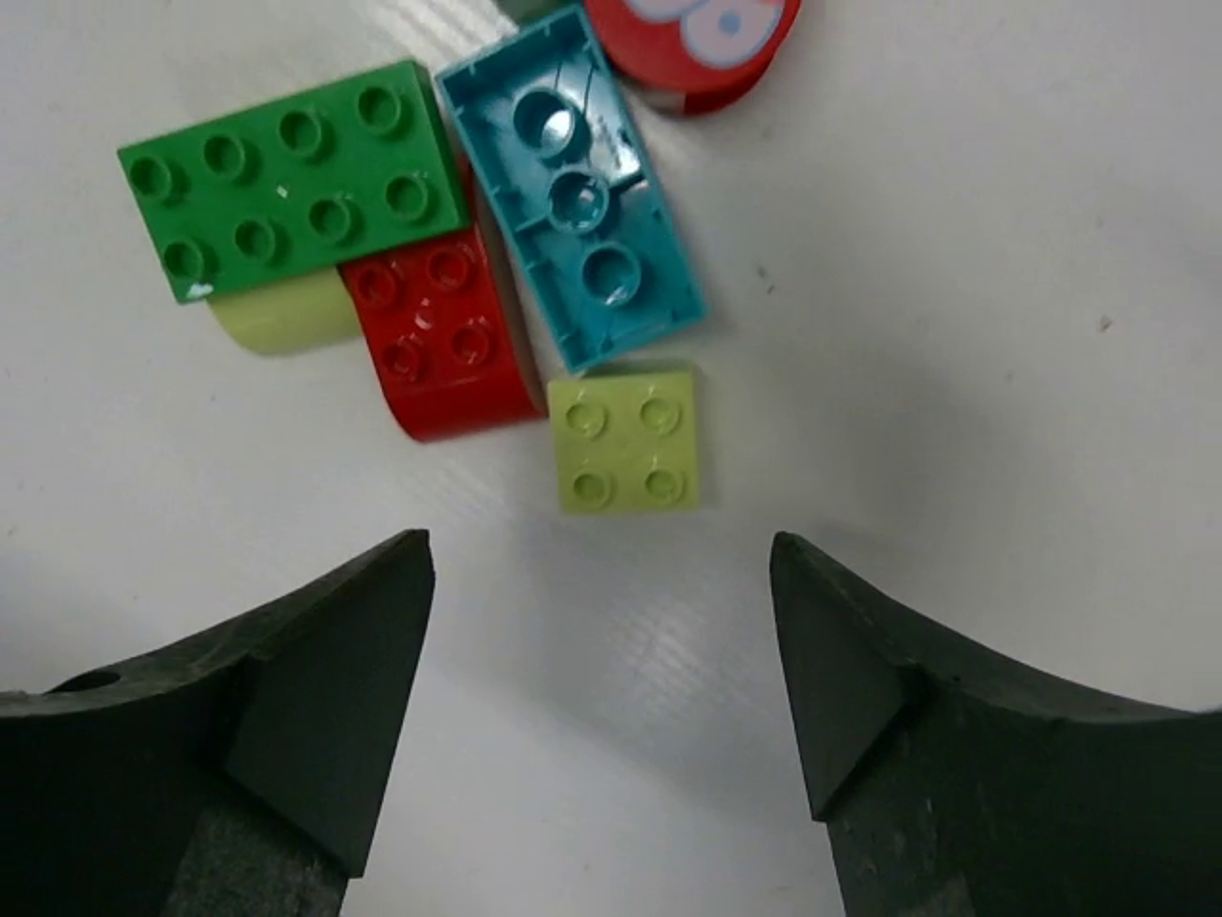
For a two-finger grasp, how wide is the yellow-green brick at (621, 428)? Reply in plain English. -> That'd be about 3.1cm.
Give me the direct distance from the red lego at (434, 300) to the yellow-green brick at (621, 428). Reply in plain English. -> Somewhere around 4.8cm.
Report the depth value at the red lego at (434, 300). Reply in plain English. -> It's roughly 15.7cm from the lens.
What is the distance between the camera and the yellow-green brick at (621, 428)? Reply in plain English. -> I'd estimate 16.4cm.
